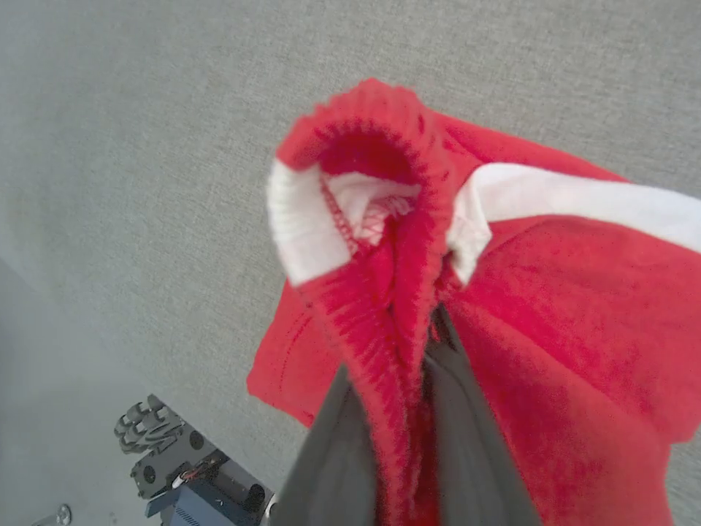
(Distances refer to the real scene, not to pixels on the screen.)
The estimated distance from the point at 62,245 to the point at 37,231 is 40 millimeters.
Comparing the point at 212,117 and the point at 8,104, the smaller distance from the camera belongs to the point at 212,117.
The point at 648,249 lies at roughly 114 millimeters from the camera.
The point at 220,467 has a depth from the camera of 500 millimeters.
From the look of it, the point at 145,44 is 256 millimeters from the camera.
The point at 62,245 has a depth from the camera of 295 millimeters.
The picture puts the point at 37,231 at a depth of 313 millimeters.
